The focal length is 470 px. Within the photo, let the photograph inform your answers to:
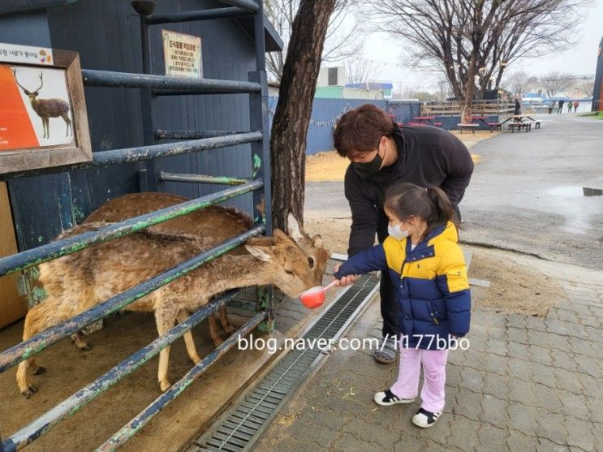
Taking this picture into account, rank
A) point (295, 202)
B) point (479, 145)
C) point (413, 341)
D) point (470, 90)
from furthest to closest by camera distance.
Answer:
point (470, 90) > point (479, 145) > point (295, 202) > point (413, 341)

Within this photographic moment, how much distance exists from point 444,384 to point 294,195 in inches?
104

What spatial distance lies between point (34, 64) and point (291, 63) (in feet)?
11.0

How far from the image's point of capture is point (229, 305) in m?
4.50

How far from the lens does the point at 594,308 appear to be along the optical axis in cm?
450

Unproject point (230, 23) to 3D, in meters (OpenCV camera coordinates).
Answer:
(-0.86, -2.42, 5.68)

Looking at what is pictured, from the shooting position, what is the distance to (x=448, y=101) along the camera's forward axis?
37.4 meters

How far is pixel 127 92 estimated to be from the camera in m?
4.33

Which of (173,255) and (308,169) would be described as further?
(308,169)

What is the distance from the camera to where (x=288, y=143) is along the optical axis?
4938mm

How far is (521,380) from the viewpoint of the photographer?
3.38m

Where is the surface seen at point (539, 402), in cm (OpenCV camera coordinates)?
(156, 116, 312)

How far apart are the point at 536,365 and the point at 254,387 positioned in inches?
82.7

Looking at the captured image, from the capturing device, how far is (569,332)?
13.3 feet

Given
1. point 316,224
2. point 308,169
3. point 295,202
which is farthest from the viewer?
point 308,169

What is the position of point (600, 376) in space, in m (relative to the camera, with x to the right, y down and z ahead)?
(2.13, 1.08, 3.39)

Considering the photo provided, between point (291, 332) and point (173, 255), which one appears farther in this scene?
point (291, 332)

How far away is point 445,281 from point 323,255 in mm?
1308

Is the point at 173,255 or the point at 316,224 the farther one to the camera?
the point at 316,224

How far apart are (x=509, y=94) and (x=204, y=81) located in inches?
1768

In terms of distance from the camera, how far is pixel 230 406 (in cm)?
317

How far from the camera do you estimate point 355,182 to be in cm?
336

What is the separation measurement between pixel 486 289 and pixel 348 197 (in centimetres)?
234
